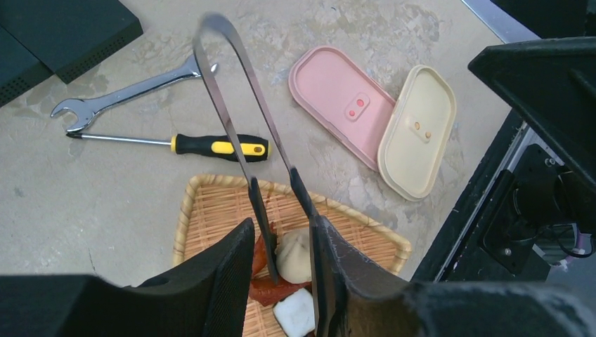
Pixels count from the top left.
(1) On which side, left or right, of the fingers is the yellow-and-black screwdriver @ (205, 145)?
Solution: Left
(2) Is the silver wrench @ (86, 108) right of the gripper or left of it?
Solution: Left
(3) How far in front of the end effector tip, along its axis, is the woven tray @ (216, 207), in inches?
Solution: 4 in
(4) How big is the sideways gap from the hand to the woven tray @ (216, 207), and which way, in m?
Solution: Left by 0.08 m
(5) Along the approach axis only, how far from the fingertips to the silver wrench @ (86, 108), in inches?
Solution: 7 in
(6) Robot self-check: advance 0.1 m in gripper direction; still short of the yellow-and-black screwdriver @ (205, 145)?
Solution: Yes
